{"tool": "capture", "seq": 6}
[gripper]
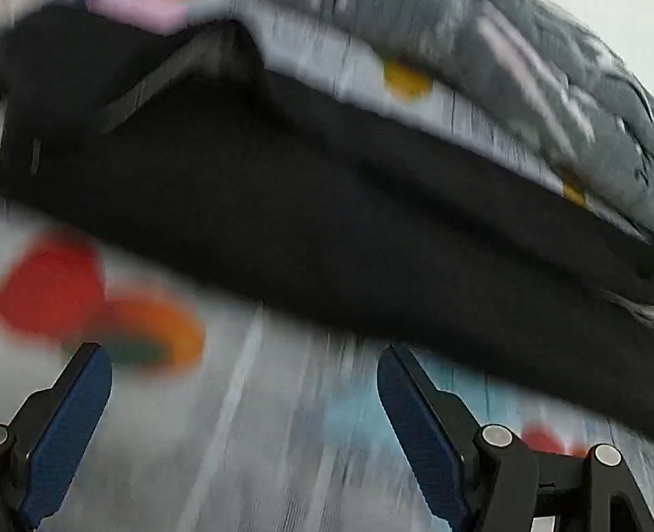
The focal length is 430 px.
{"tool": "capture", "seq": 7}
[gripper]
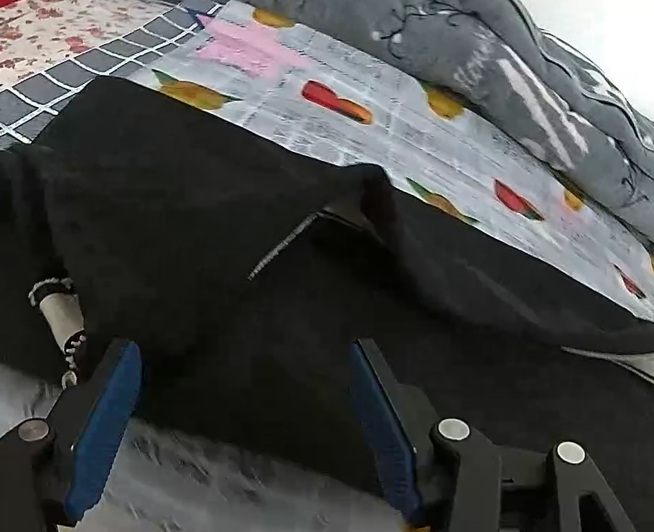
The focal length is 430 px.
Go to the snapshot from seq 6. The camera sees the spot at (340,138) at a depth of 26.0 cm.
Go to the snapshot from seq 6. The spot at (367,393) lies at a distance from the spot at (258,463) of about 5.4 cm.
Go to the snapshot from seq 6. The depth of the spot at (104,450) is 10.6 cm.
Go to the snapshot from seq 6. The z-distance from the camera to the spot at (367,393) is 16.3 cm.
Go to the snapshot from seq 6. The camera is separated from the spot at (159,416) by 12.1 cm.
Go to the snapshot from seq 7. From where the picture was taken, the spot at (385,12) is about 48.2 cm away.
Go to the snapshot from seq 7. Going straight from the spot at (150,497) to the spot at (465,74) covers 54.1 cm.
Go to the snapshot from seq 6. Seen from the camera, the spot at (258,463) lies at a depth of 12.6 cm.
